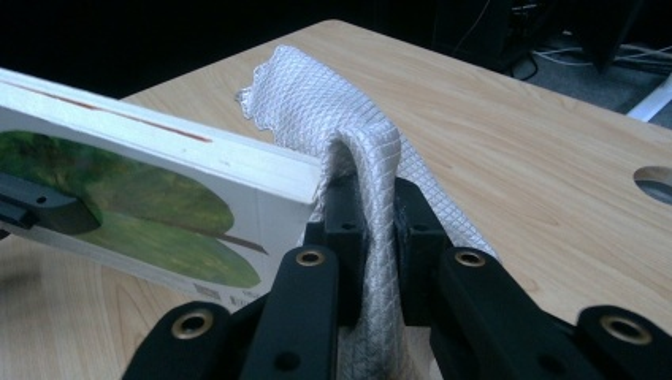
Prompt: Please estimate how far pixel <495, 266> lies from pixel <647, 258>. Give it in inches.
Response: approximately 10.0 inches

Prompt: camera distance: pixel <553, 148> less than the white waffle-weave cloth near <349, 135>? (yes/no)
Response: no

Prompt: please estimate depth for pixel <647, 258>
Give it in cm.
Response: approximately 23.9 centimetres

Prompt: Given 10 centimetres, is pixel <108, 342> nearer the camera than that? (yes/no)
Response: no

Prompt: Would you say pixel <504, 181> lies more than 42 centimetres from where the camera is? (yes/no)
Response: no

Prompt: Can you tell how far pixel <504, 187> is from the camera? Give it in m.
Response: approximately 0.299 metres

